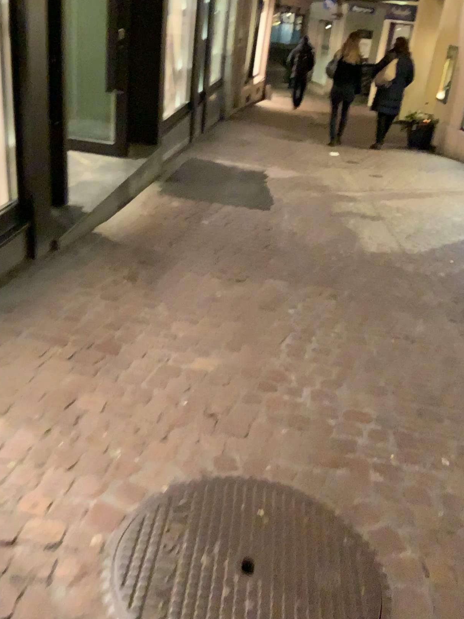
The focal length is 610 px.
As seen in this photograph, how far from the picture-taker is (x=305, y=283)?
12.2 ft

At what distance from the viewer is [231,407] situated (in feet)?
7.53

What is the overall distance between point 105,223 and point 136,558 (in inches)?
118

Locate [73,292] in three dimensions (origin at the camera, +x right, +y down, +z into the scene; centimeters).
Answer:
(-80, -9, 308)

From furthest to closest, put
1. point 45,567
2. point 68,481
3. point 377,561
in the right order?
point 68,481 > point 377,561 > point 45,567

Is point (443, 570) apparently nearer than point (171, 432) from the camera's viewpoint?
Yes

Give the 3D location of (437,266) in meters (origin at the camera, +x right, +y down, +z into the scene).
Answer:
(1.50, -0.31, 4.44)

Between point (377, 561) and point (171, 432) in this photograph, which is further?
point (171, 432)

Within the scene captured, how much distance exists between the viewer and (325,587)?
1.55 meters

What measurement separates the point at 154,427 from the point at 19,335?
0.84m

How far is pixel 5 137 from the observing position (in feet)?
9.78

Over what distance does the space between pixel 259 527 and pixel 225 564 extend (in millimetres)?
181

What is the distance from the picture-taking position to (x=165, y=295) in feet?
10.6

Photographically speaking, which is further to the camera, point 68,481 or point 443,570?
point 68,481

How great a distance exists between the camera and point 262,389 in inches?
96.4

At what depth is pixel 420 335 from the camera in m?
3.22

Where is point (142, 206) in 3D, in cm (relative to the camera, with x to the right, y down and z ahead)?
(-70, -80, 478)

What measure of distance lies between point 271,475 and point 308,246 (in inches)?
108

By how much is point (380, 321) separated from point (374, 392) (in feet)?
2.79

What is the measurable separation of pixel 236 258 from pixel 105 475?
233 cm

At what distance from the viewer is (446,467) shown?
212 centimetres

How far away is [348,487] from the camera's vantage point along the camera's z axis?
6.37ft

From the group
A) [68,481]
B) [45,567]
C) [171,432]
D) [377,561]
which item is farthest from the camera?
[171,432]
